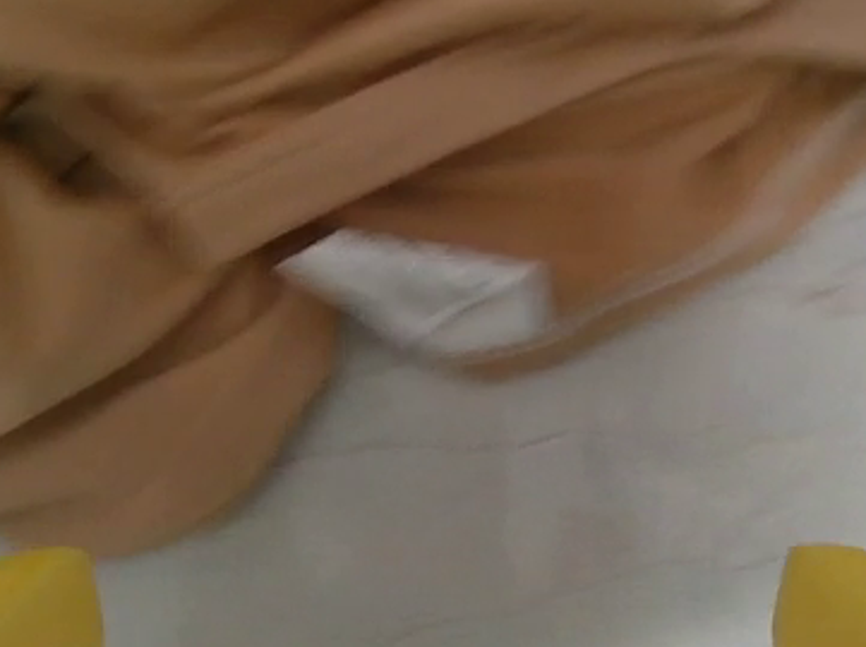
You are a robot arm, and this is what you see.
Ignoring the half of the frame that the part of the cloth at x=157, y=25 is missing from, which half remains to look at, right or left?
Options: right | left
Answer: left
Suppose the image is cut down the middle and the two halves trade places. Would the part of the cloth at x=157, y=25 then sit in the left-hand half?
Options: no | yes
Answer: no
